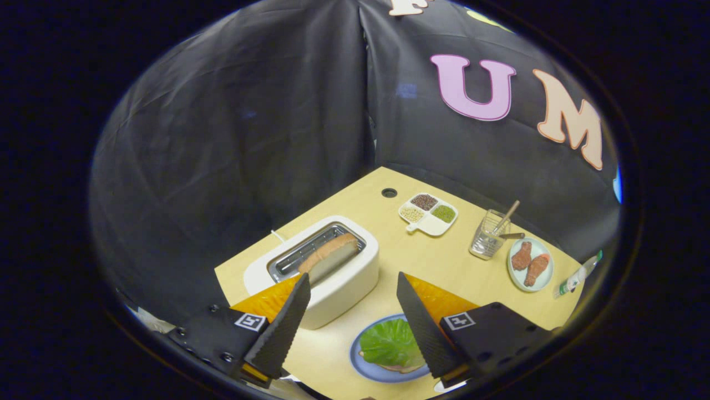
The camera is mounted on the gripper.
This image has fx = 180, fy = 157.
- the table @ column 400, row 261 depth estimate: 41.6 centimetres.
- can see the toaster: Yes.
